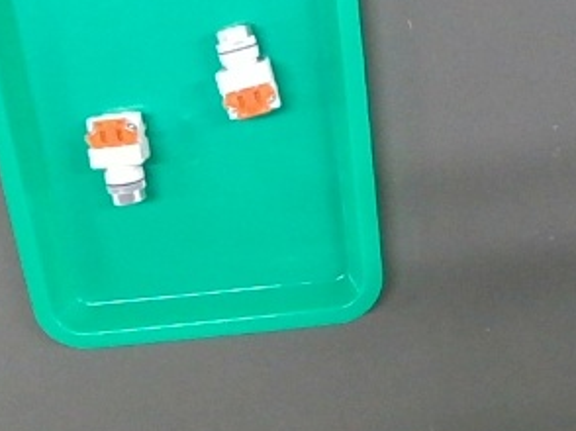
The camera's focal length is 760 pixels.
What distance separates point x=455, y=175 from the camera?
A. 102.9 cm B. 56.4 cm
B. 56.4 cm

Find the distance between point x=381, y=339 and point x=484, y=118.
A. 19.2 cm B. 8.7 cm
A. 19.2 cm

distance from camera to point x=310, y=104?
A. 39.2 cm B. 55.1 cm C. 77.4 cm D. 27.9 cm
B. 55.1 cm

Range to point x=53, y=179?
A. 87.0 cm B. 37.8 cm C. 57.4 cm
C. 57.4 cm

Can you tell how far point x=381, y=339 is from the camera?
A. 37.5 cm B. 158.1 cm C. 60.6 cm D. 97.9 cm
C. 60.6 cm

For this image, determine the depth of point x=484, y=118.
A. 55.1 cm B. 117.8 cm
A. 55.1 cm

